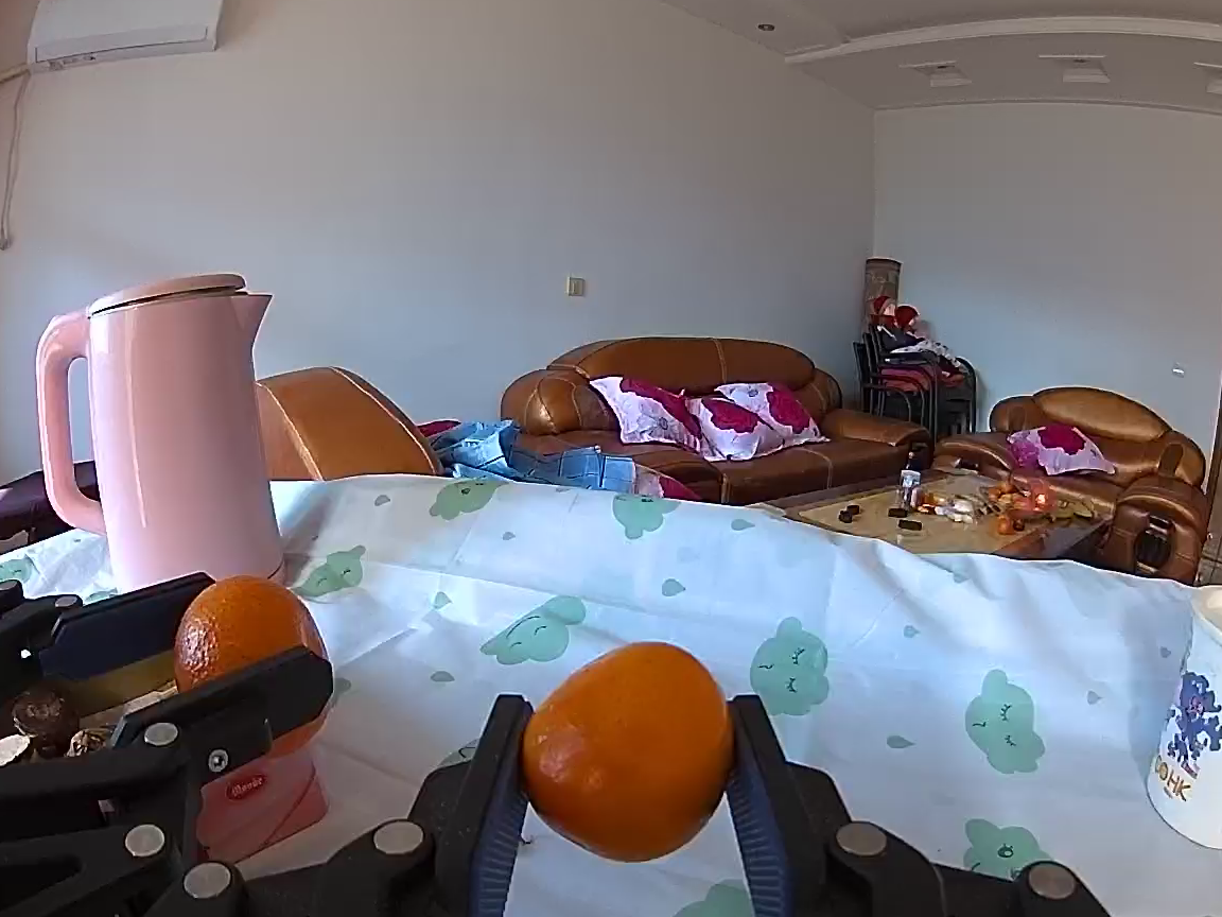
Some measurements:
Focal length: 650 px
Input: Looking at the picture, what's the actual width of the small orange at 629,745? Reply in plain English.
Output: To fit around the small orange at 629,745, the fingers should spread 1.4 inches.
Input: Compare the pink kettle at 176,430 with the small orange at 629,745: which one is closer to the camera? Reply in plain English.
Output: In this photo, of the pink kettle at 176,430 and the small orange at 629,745, the one closer to the camera is the small orange.
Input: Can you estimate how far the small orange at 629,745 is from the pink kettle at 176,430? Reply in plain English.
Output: From the pink kettle at 176,430 to the small orange at 629,745 it is 15.3 inches.
